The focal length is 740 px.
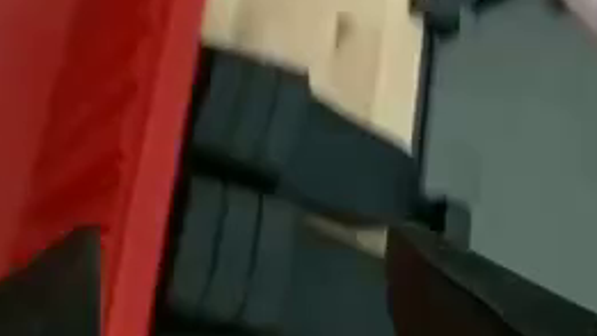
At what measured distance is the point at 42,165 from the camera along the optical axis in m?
0.44

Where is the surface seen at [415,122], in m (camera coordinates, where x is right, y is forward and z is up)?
(0.100, 0.680, 0.042)

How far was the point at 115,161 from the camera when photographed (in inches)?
12.57

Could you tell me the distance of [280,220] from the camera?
1.681 ft

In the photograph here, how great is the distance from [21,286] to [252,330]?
1.395ft

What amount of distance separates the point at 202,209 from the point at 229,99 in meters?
0.08

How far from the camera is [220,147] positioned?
0.49 metres

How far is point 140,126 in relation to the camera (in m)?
0.32

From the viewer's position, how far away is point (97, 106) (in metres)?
0.36

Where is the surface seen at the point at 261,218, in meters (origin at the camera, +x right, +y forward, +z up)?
(-0.027, 0.504, -0.033)

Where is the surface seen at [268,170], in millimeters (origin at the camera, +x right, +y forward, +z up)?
(-22, 506, -1)

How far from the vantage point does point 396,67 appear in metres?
0.69

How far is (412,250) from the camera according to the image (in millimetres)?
101

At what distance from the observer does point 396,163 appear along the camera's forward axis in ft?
2.06
